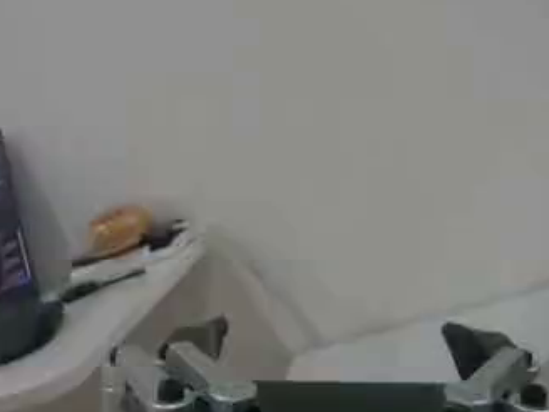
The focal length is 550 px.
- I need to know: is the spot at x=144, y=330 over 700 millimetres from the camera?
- yep
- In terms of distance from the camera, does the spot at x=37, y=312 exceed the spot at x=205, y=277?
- nope
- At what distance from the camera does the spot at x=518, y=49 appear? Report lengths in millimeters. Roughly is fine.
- Roughly 622 millimetres.
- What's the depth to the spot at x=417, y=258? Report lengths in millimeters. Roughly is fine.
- Depth: 729 millimetres.
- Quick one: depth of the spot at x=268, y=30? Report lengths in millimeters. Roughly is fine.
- Close to 699 millimetres.
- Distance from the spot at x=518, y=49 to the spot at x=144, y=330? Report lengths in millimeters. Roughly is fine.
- They're about 657 millimetres apart.
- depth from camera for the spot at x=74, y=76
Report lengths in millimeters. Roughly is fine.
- Close to 793 millimetres.
